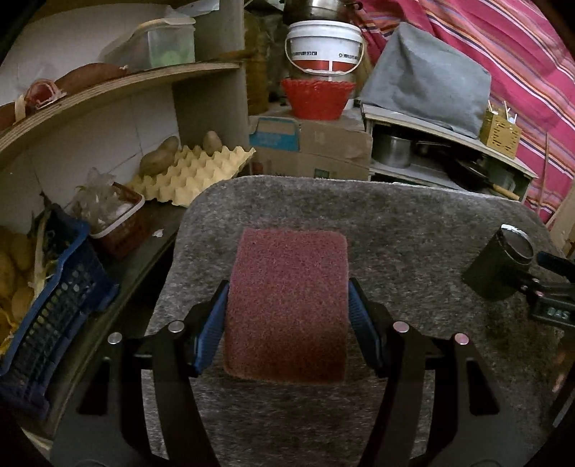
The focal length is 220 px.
How long would a straight line from the red basket at pixel (316, 97) to the cardboard box at pixel (313, 151) be? Measure in cm.
16.4 centimetres
How long would a straight line from the small brown basket at pixel (119, 223) to the egg tray at pixel (194, 172) be? Measure in cm.
26.4 centimetres
How long would a straight line from point (235, 232) to the grey felt mat at pixel (395, 223) be? Measure in cm.
19.5 centimetres
How long would a straight line from the white bucket at pixel (323, 47) to point (357, 227) be? Measure in cm.
73.7 centimetres
